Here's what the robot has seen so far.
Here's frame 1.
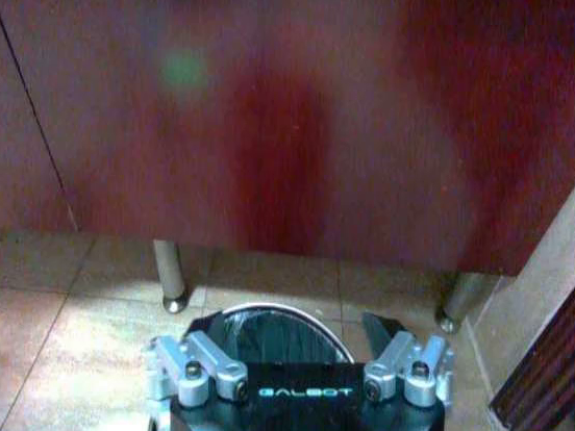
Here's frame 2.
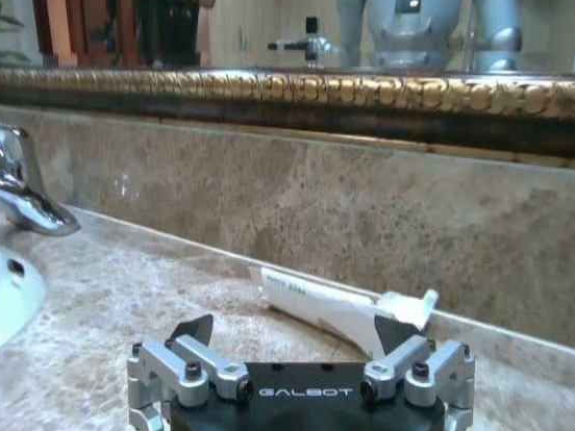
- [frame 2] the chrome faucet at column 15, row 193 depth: 47.0 cm
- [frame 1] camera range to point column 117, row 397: 59.0 cm
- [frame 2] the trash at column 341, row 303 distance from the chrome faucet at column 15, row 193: 47.7 cm
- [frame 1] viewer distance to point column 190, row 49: 39.9 cm
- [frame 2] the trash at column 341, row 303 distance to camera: 29.5 cm
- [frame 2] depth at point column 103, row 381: 26.3 cm
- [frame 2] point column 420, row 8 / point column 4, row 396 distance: 107.3 cm
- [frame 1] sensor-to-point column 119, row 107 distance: 43.9 cm
